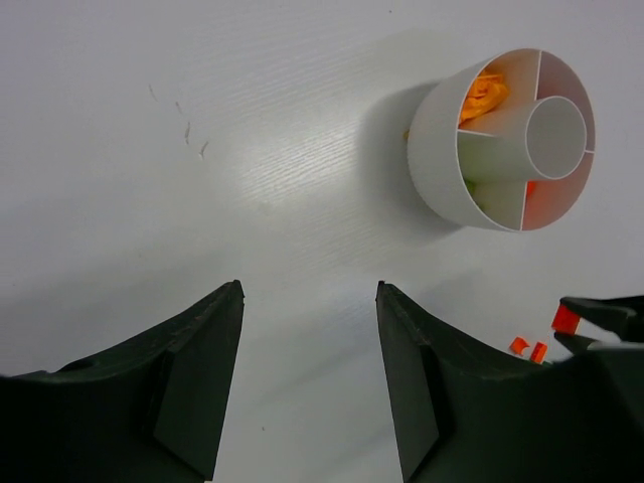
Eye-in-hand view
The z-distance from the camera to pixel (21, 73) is 27.8 cm.
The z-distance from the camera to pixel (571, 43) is 43.8 cm.
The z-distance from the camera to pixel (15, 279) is 29.0 cm.
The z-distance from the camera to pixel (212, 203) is 33.0 cm.
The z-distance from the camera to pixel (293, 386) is 37.4 cm.
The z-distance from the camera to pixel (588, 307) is 29.5 cm.
